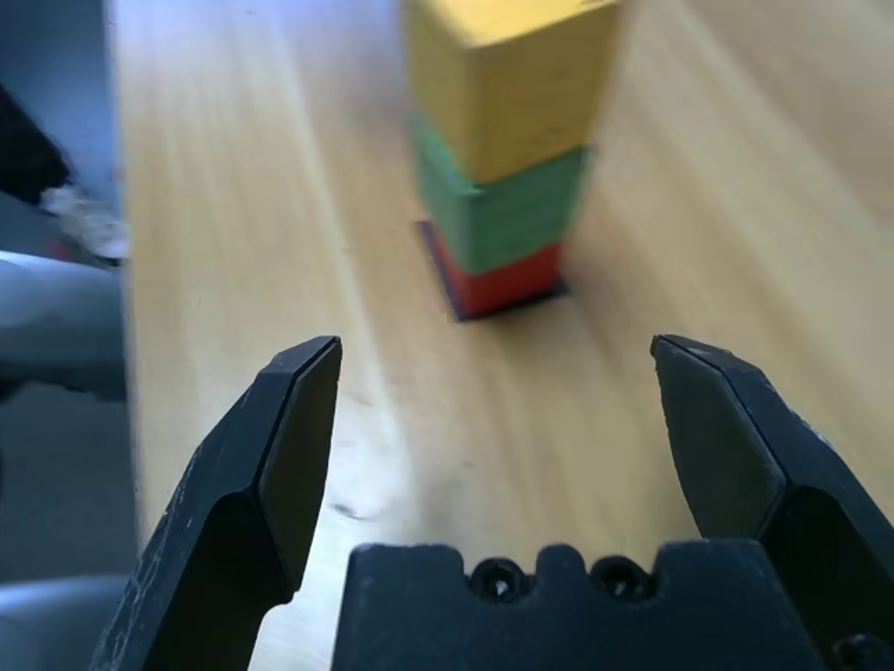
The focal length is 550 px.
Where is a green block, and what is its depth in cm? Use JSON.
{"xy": [495, 224], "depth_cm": 17.0}
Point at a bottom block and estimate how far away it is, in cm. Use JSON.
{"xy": [528, 280], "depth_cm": 20.5}
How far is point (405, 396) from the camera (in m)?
0.198
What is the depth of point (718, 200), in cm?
23.4
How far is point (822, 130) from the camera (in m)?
0.250
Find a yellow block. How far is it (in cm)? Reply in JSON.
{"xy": [507, 73], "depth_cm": 12.5}
